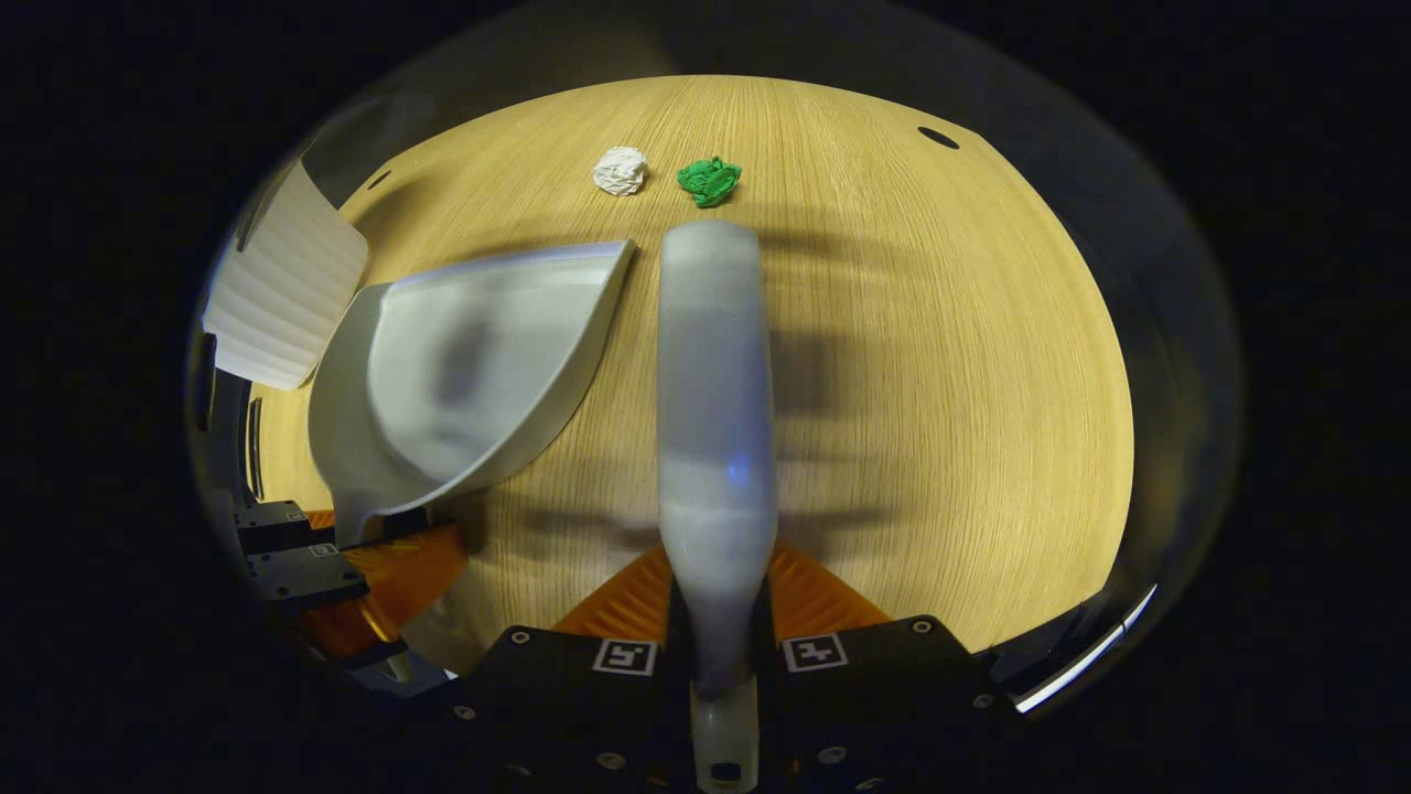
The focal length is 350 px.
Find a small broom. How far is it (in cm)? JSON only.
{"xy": [714, 418], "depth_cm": 10.2}
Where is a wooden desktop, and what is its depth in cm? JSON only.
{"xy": [937, 364], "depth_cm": 16.1}
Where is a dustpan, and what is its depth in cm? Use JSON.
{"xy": [463, 364], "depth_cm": 17.6}
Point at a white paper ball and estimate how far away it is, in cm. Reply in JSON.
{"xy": [620, 171], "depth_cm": 17.5}
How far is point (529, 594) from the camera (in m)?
0.143
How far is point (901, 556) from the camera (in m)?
0.138
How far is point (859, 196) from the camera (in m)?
0.192
